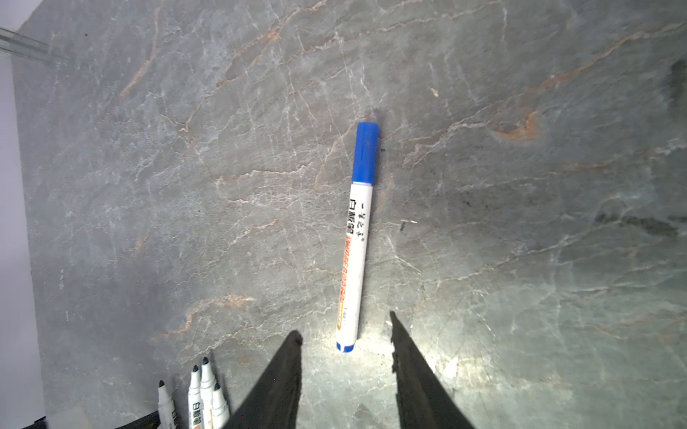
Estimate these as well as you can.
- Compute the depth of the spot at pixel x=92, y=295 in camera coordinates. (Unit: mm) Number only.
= 347
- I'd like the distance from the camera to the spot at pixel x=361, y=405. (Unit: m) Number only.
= 0.166
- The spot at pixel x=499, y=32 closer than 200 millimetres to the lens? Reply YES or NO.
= YES
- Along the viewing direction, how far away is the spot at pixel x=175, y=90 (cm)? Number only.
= 24.1
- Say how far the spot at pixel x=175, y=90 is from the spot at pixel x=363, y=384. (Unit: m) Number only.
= 0.298
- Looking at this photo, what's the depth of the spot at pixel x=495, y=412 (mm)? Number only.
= 131
